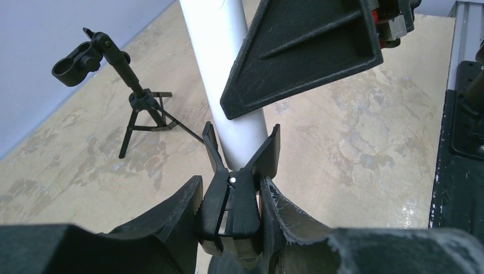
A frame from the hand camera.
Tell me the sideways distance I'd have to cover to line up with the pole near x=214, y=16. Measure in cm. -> About 0.7 cm to the left.
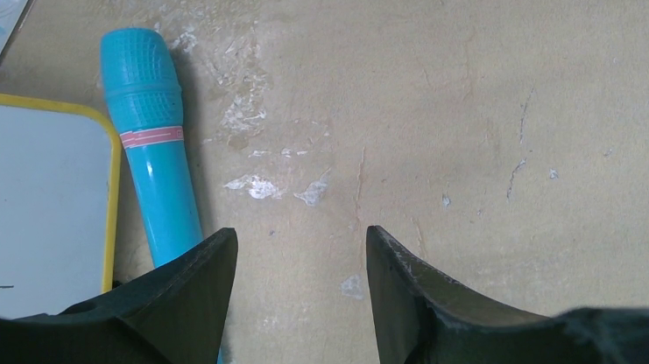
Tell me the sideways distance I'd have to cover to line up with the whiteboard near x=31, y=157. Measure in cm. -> About 15.2 cm to the left.
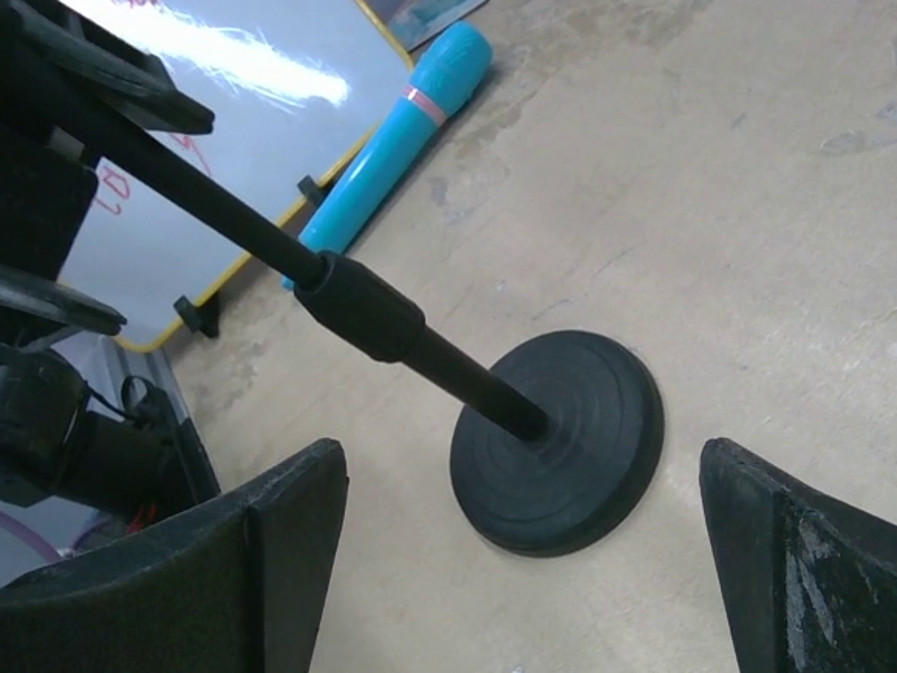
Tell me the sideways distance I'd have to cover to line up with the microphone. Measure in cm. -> About 5.8 cm to the left.
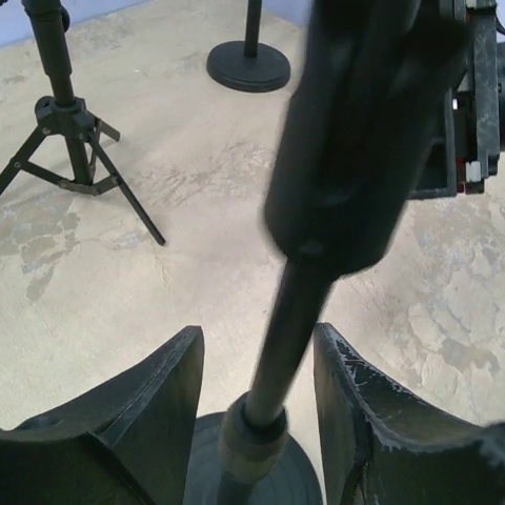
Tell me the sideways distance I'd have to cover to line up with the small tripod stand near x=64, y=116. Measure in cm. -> About 15.5 cm to the left.
